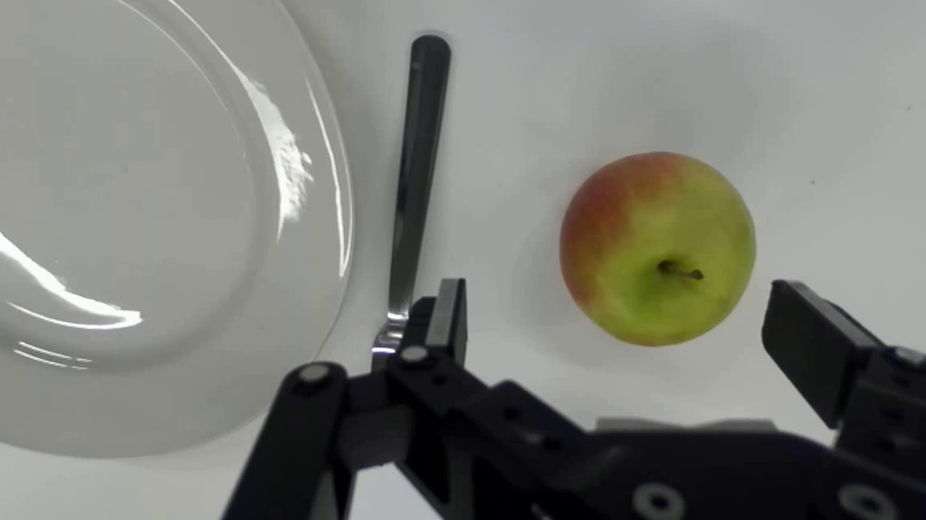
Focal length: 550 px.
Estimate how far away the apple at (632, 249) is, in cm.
18.3
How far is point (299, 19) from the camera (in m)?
0.22
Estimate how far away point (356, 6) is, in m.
0.21
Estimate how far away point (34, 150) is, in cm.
22.9
